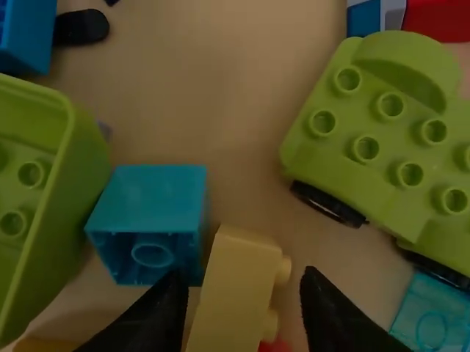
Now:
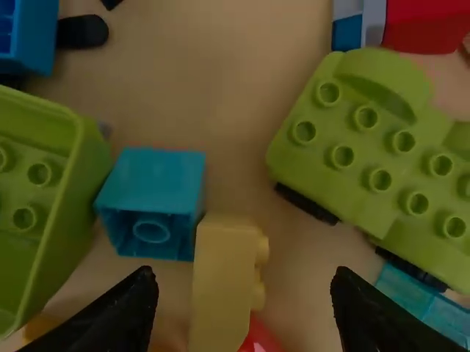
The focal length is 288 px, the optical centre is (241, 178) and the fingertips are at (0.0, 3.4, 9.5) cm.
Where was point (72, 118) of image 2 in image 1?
[63, 104]
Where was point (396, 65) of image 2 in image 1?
[423, 46]
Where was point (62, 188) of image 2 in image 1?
[50, 186]
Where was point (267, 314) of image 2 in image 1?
[283, 337]
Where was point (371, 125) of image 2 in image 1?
[396, 113]
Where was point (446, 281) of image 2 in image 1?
out of view
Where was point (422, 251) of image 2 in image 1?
[462, 254]
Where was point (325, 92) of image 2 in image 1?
[344, 80]
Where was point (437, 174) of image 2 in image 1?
out of view
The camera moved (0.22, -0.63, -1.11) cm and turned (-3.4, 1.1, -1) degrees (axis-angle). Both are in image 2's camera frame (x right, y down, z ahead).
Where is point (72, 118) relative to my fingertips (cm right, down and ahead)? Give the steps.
In image 1: (63, 104)
Lens distortion: small
Without the rotation = (63, 104) rotated by (3.4, -1.1, 1) degrees = (54, 81)
Disparity in y = 81 − 118 = -37 px
Pixels from centre = 81 − 178 = -97 px
Depth = (focal length × move down − pixels from centre × move ahead) / disparity = (288 × (-0.63) − (-97) × (-1.11)) / (-37) = (-181.44 − 107.67) / (-37) = -289.11 / (-37) = 7.8 cm
Right of the camera = (x − centre x) × depth / focal length = (72 − 241) × 7.8 / 288 = -4.6 cm
Down from the camera = (y − centre y) × depth / focal length = (118 − 178) × 7.8 / 288 = -1.6 cm
From the fingertips = (right, down, depth) − fingertips = (-4.6, -1.6, 7.8) − (0.0, 3.4, 9.5) = (-4.6, -5.0, -1.7) cm
If I closed now, would that point be between the fingertips? no
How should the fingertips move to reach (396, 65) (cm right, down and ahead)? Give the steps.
In image 1: (423, 46)
Lens distortion: small
Without the rotation = (423, 46) rotated by (3.4, -1.1, 1) degrees = (423, 30)
Disparity in y = 30 − 65 = -35 px
Pixels from centre = 30 − 178 = -148 px
Depth = (focal length × move down − pixels from centre × move ahead) / disparity = (288 × (-0.63) − (-148) × (-1.11)) / (-35) = (-181.44 − 164.28) / (-35) = -345.72 / (-35) = 9.9 cm
Right of the camera = (x − centre x) × depth / focal length = (396 − 241) × 9.9 / 288 = 5.3 cm
Down from the camera = (y − centre y) × depth / focal length = (65 − 178) × 9.9 / 288 = -3.9 cm
From the fingertips = (right, down, depth) − fingertips = (5.3, -3.9, 9.9) − (0.0, 3.4, 9.5) = (5.3, -7.3, 0.4) cm
If I closed now, would that point be between the fingertips? no
